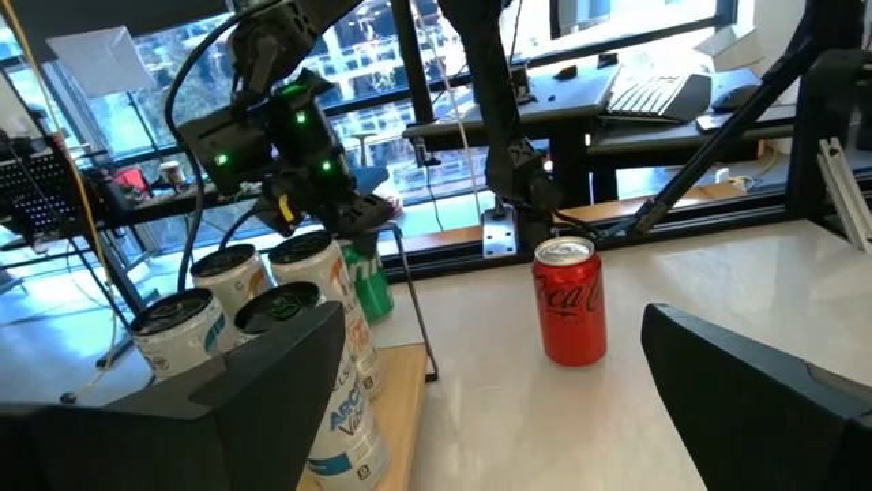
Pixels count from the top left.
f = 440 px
Operator: If the red can located at (567,266) stays put and the green can located at (361,254) is nudged sideways toward it, is the green can located at (361,254) nudged right or left? Return JSON.
Robot: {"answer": "right"}
Operator: To tow the red can located at (567,266) toward the nearer side edge of the picture, do you pull it right? Return JSON.
Robot: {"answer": "yes"}
